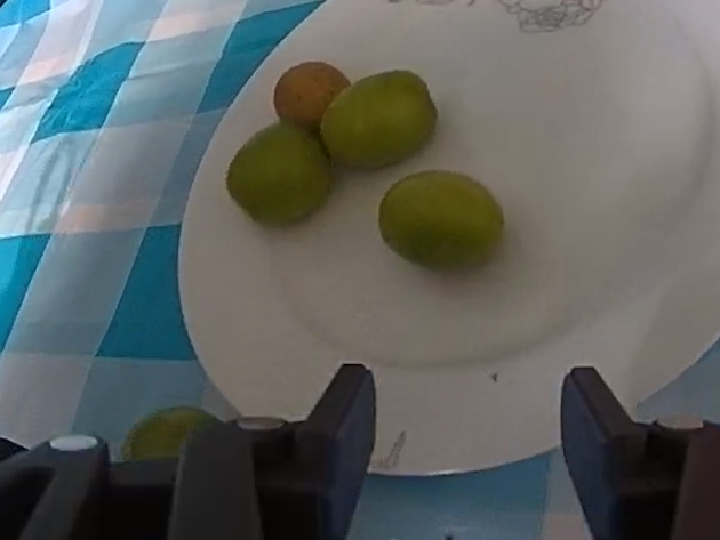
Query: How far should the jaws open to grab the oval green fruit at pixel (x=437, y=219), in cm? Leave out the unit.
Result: 3.5
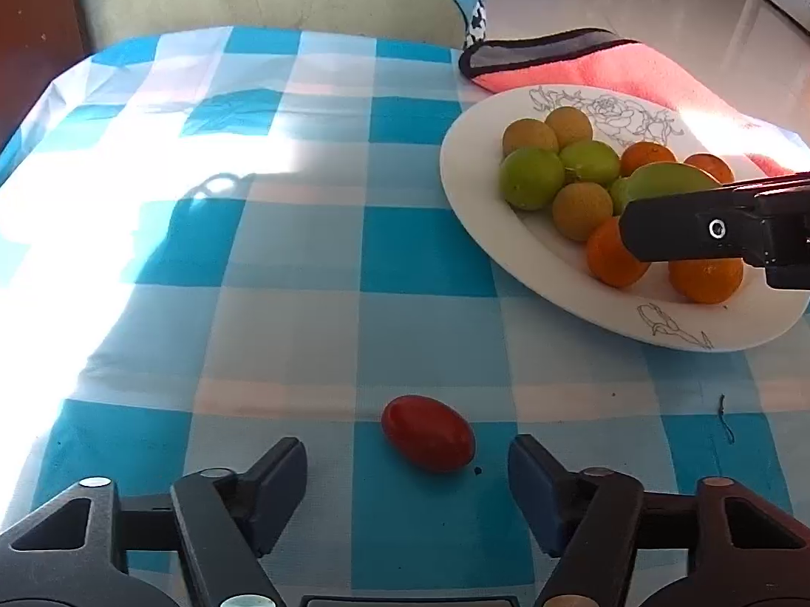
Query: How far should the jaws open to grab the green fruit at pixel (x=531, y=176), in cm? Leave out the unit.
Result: 3.0
